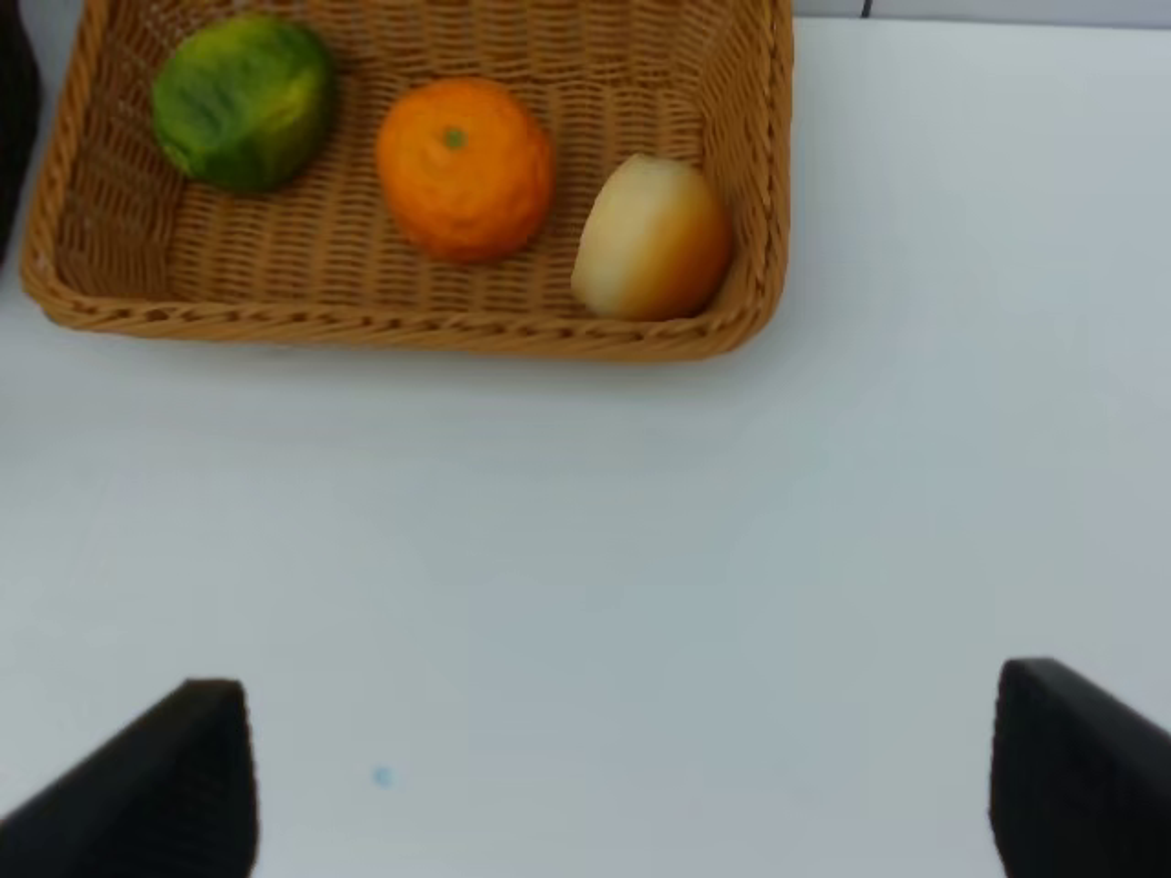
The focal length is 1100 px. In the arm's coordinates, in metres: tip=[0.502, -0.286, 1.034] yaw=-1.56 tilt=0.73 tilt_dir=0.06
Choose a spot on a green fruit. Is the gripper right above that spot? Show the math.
Green fruit: pixel (246, 101)
Going straight down, the gripper lands at: (630, 801)
Gap right in the picture: about -0.150 m
Gap up in the picture: about 0.271 m
Picture right, in the arm's axes = (cos(yaw), sin(yaw)) = (cos(-1.56), sin(-1.56)) = (0.011, -1.000)
Picture up, in the arm's axes = (-sin(yaw), cos(yaw)) = (1.000, 0.011)
Move = gap right * picture right + gap up * picture up = -0.150 * (0.011, -1.000) + 0.271 * (1.000, 0.011) = (0.269, 0.153) m
Target = tip + move = (0.502, -0.286) + (0.269, 0.153) = (0.771, -0.133) m
Length of the move = sqrt(0.269^2 + 0.153^2) = 0.309 m
Lined up (within 0.02 m)? 0.309 >= 0.02, so no
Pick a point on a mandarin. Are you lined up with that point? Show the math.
Mandarin: pixel (465, 169)
Going straight down, the gripper lands at: (630, 801)
Gap right in the picture: about -0.060 m
Gap up in the picture: about 0.238 m
Picture right, in the arm's axes = (cos(yaw), sin(yaw)) = (cos(-1.56), sin(-1.56)) = (0.011, -1.000)
Picture up, in the arm's axes = (-sin(yaw), cos(yaw)) = (1.000, 0.011)
Move = gap right * picture right + gap up * picture up = -0.060 * (0.011, -1.000) + 0.238 * (1.000, 0.011) = (0.237, 0.063) m
Target = tip + move = (0.502, -0.286) + (0.237, 0.063) = (0.739, -0.223) m
Length of the move = sqrt(0.237^2 + 0.063^2) = 0.245 m
Lined up (within 0.02 m)? 0.245 >= 0.02, so no
